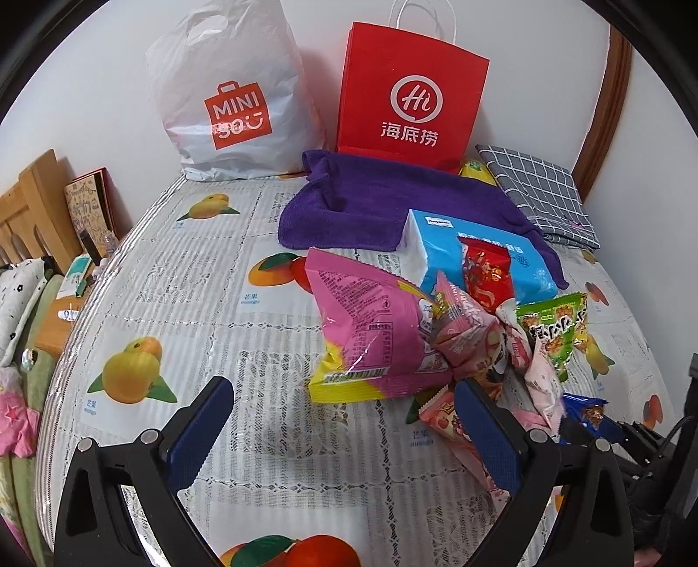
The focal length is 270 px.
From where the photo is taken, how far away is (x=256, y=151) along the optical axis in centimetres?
33.8

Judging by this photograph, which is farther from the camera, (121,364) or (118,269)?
(118,269)

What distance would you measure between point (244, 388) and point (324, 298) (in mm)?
83

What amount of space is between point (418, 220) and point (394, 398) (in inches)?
6.06

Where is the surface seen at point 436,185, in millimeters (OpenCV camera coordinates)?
(160, -204, 414)

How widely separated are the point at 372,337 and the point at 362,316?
0.017 meters

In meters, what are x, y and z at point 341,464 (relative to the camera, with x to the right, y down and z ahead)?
(-0.002, 0.099, 0.143)

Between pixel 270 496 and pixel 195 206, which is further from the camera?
pixel 195 206

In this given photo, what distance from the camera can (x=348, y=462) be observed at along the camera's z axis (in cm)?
14.4

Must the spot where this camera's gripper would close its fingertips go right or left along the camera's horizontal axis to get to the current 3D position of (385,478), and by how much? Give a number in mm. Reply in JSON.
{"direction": "right", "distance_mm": 26}

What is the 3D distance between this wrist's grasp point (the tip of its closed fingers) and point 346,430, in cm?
5.4

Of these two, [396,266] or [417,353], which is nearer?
[417,353]

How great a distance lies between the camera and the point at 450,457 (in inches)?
5.88

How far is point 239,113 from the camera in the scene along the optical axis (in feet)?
0.955

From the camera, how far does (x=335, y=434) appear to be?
15.5 centimetres

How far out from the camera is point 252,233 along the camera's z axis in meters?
0.279

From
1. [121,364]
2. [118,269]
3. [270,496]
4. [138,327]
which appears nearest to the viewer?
[270,496]

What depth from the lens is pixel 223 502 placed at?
0.375 ft

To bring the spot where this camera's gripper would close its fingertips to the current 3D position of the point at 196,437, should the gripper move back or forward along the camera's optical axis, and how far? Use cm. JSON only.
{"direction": "back", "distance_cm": 6.0}

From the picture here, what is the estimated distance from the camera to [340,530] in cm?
11.4

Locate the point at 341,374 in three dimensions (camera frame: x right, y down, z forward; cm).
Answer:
(-0.1, 4.1, 15.1)

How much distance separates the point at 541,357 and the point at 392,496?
6.03 inches

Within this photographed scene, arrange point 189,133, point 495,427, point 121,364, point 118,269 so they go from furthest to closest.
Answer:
1. point 189,133
2. point 118,269
3. point 121,364
4. point 495,427

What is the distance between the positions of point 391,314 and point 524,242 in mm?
207

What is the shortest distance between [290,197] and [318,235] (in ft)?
0.370

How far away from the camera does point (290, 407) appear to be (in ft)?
0.538

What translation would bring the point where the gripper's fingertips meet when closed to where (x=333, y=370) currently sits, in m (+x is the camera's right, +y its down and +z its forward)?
(-0.006, 0.005, 0.025)
